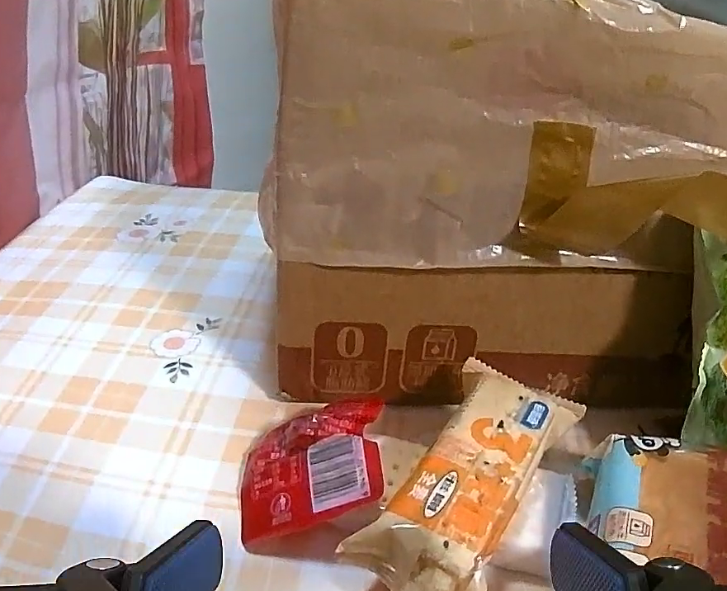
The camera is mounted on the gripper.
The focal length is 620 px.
does the camera sit more than 25 in from the spot at (435, 319)
(A) No (B) Yes
(A)

What's the camera depth reading for the spot at (328, 129)?
(A) 19 in (B) 36 in (C) 10 in (D) 5 in
(C)

Need the farther of the spot at (575, 3) and the spot at (365, 348) from the camera.
(A) the spot at (575, 3) (B) the spot at (365, 348)
(B)

Taking 20 in as the threshold, is the spot at (142, 537) beyond it from the camera?
(A) No (B) Yes
(A)

For this image, determine the depth of the spot at (175, 175).
(A) 12 in (B) 20 in (C) 33 in
(C)

Distance of the spot at (607, 517) from camera < 20 in?
(A) Yes (B) No
(A)

Now find how far the spot at (175, 175) is from the spot at (365, 348).
(A) 25 in (B) 17 in
(A)

how far the spot at (575, 3) from the spot at (142, 537)
(A) 11 in (B) 18 in (C) 28 in
(A)

